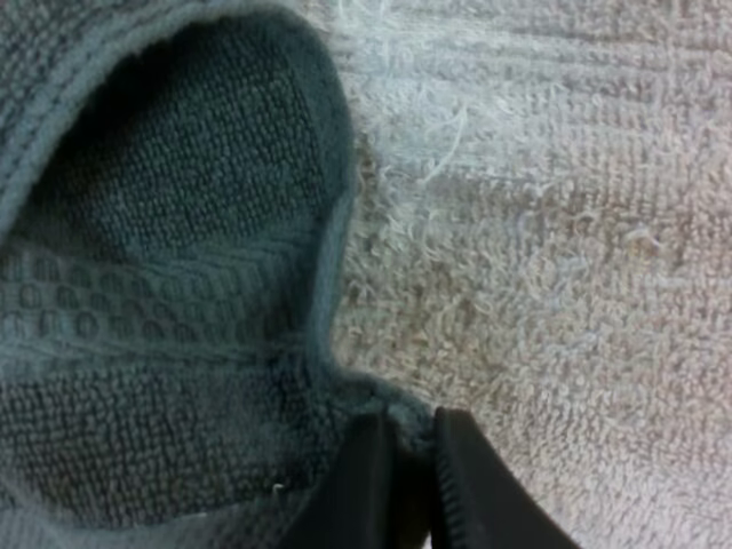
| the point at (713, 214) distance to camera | 14.5 centimetres |
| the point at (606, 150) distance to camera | 14.2 centimetres |
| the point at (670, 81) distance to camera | 13.7 centimetres |
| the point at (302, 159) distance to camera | 14.2 centimetres |
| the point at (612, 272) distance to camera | 14.9 centimetres |
